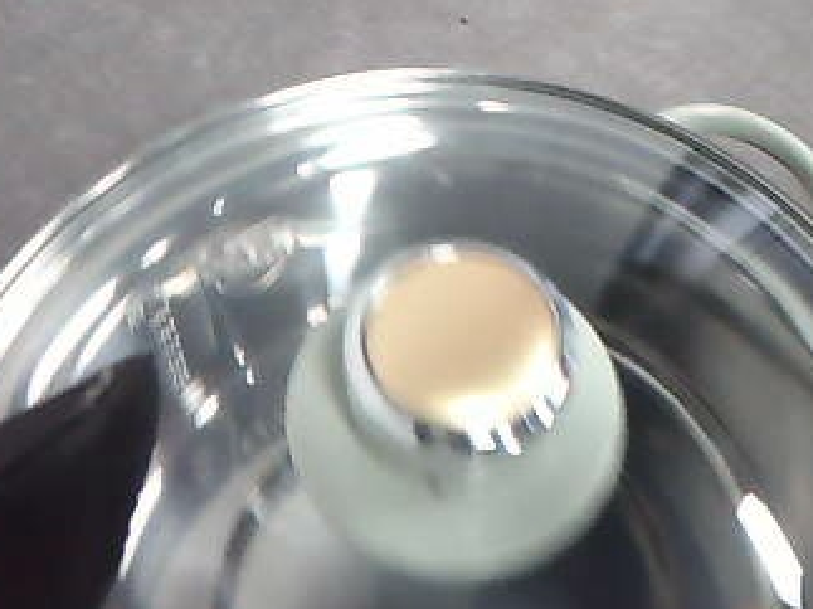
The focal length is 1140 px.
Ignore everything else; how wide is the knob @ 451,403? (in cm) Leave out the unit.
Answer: 6.7
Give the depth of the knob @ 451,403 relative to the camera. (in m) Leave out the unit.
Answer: 0.222
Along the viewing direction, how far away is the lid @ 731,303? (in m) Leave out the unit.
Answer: 0.336
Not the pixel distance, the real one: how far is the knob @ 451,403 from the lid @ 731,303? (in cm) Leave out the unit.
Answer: 13.5
